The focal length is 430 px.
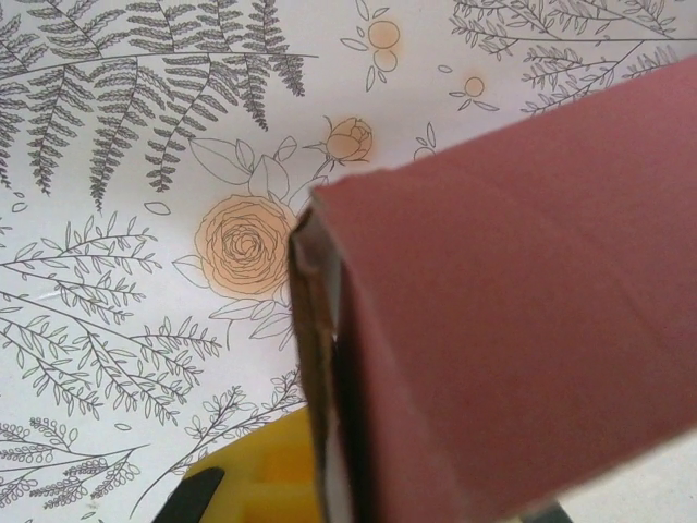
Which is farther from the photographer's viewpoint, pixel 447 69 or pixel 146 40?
pixel 447 69

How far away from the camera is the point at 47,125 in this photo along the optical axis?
149 mm

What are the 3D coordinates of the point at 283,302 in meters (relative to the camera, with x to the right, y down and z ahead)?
(-0.027, 0.016, 0.169)

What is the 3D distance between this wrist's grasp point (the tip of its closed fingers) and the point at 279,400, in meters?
0.09

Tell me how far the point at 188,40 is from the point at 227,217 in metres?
0.07

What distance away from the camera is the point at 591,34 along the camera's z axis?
0.18 m

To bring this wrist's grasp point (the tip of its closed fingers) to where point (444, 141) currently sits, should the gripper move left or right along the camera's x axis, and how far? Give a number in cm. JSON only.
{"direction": "right", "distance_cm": 3.7}

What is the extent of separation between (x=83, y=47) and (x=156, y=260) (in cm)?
8.0

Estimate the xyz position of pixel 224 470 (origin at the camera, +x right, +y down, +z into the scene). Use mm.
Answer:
(-19, 31, 63)

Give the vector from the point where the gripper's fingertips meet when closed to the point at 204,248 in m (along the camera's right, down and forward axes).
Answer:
(-0.058, -0.039, 0.068)

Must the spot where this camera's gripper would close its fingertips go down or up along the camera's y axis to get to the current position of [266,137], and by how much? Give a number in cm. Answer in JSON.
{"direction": "up", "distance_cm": 8.2}

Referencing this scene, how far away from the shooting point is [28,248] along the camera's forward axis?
151mm

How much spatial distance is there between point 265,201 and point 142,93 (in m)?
0.06

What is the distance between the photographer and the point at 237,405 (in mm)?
168

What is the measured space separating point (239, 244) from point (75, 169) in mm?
63

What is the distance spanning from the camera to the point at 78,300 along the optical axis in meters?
0.15

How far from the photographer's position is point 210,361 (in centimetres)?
16.5

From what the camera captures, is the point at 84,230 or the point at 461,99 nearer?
the point at 84,230

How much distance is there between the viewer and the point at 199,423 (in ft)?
0.55

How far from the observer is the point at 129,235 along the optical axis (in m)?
0.16

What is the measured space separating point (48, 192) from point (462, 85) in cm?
16.4

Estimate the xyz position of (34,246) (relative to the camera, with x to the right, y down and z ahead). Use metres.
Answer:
(-0.115, -0.006, 0.151)

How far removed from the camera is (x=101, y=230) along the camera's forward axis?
6.10 inches

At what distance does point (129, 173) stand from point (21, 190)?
1.44 inches
